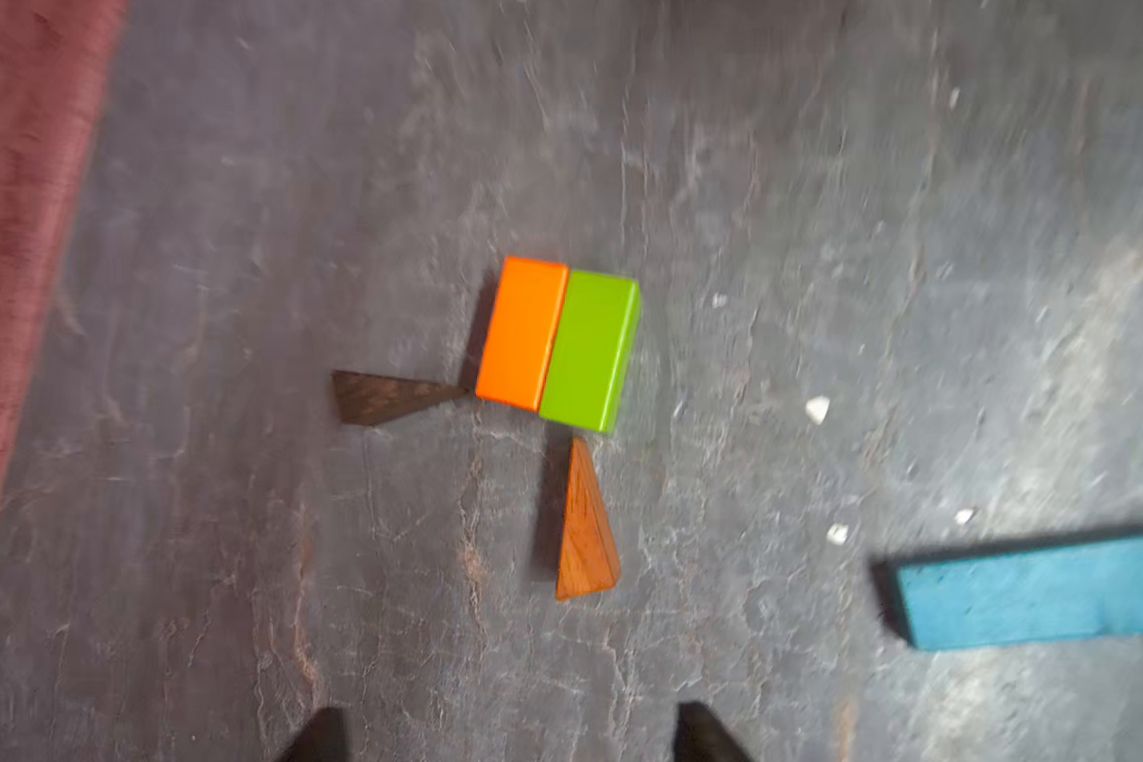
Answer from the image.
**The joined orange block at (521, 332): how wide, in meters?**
Around 0.030 meters, I'd say.

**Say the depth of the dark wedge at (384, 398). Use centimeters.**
Approximately 25.5 centimeters.

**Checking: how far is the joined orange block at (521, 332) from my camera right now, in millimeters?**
I'd estimate 235 millimeters.

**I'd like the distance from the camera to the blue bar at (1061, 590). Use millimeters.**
I'd say 186 millimeters.

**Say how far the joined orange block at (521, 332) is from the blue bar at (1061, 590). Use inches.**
Estimated: 8.4 inches.

